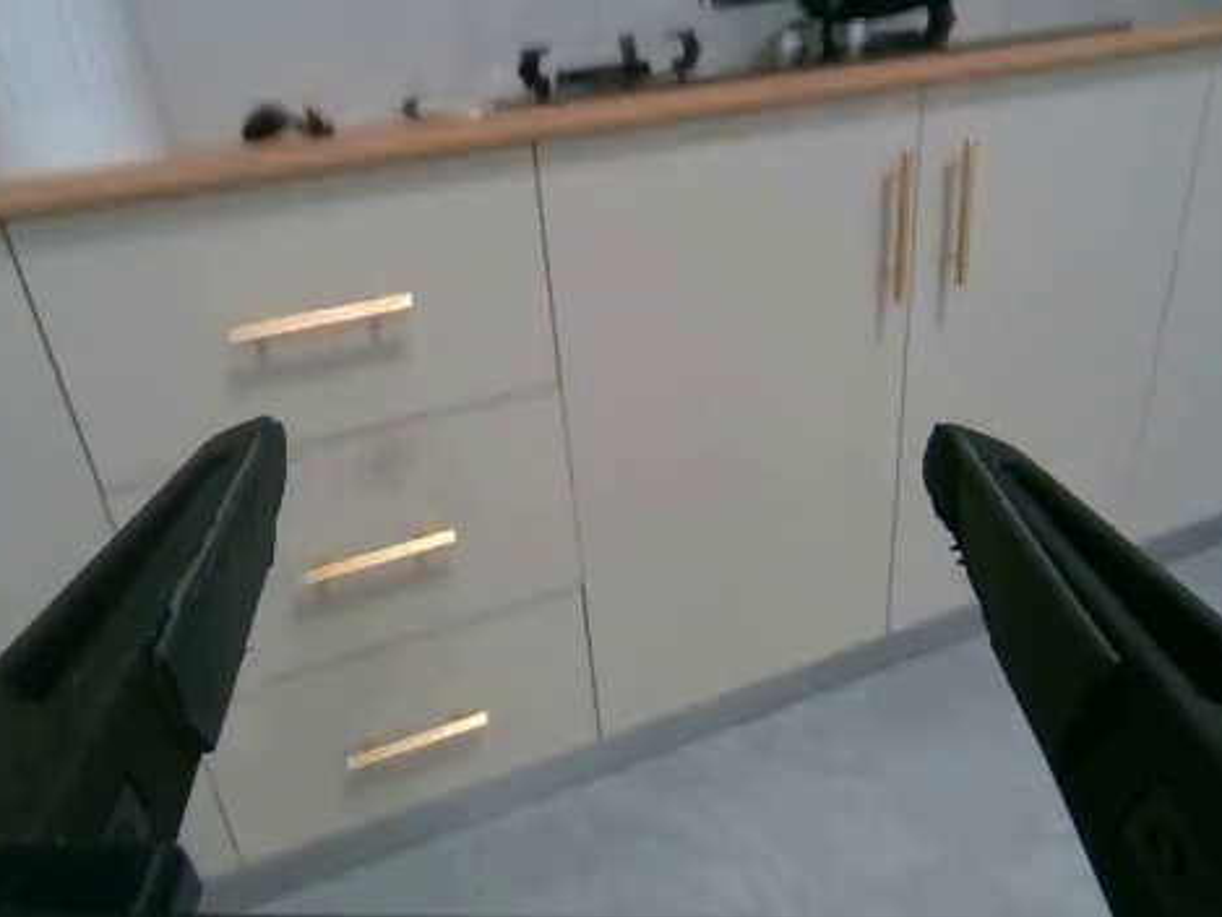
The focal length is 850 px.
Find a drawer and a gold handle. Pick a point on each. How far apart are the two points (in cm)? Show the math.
Drawer: pixel (386, 702), depth ≈ 89.8 cm
Gold handle: pixel (467, 725), depth ≈ 93.4 cm
Difference across the image ≈ 8.9 cm
Depth difference = 93.4 - 89.8 = 3.6 cm
Distance = sqrt(difference across the image^2 + depth difference^2) = sqrt(8.9^2 + 3.6^2) = 9.6 cm
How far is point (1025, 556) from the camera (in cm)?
9.6
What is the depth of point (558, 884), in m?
0.907
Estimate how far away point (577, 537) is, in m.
0.915
